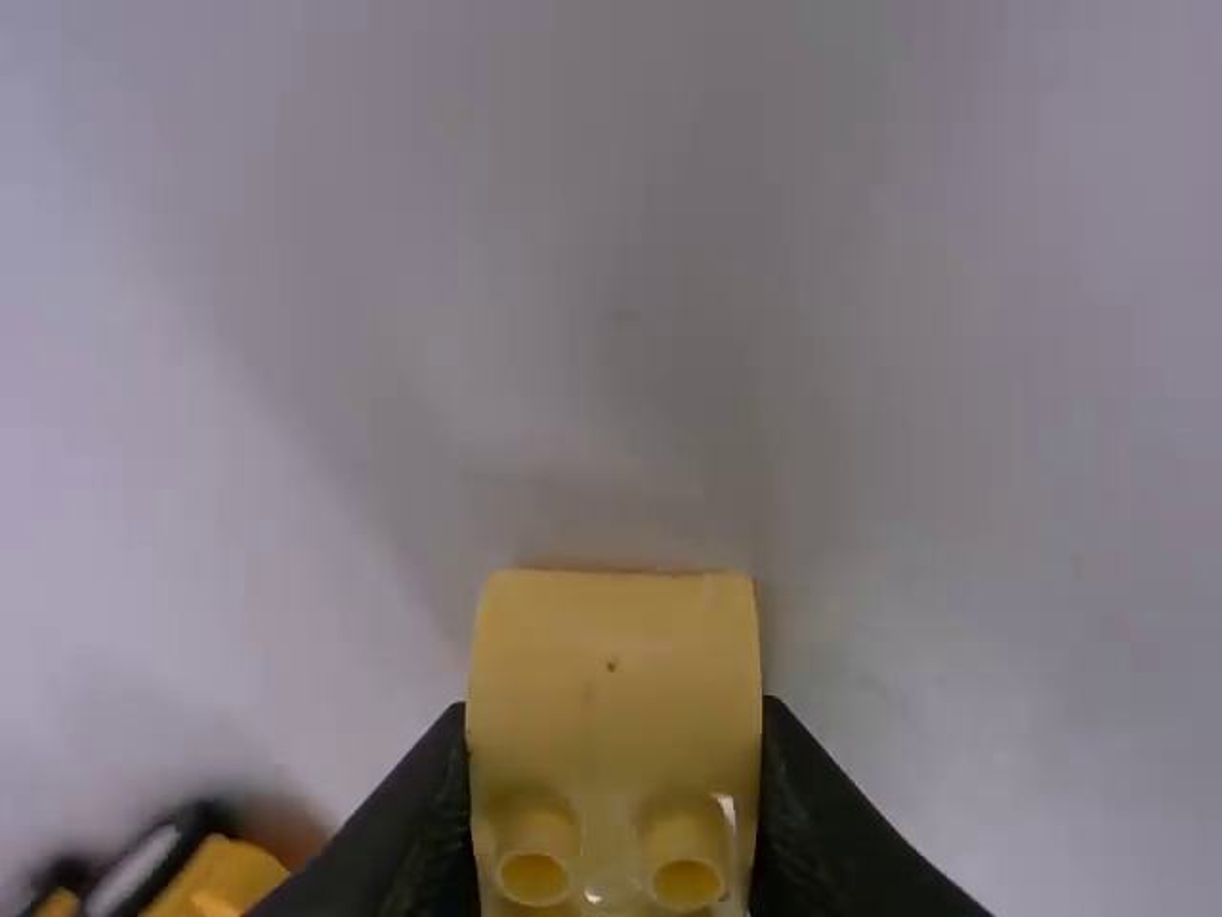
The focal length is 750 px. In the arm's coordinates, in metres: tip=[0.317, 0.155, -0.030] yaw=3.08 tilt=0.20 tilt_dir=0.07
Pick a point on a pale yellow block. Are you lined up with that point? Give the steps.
Pale yellow block: pixel (617, 698)
Spot straight below the gripper: (619, 741)
Gap right in the picture ~ 0.002 m
Gap up in the picture ~ 0.016 m
Picture right, in the arm's axes = (cos(yaw), sin(yaw)) = (cos(3.08), sin(3.08)) = (-0.998, 0.062)
Picture up, in the arm's axes = (-sin(yaw), cos(yaw)) = (-0.062, -0.998)
Move = gap right * picture right + gap up * picture up = 0.002 * (-0.998, 0.062) + 0.016 * (-0.062, -0.998) = (-0.003, -0.016) m
Goal = tip + move = (0.317, 0.155) + (-0.003, -0.016) = (0.314, 0.139) m
Distance to move = sqrt((-0.003)**2 + (-0.016)**2) = 0.016 m
Lined up (within 0.02 m)? 0.016 < 0.02, so yes
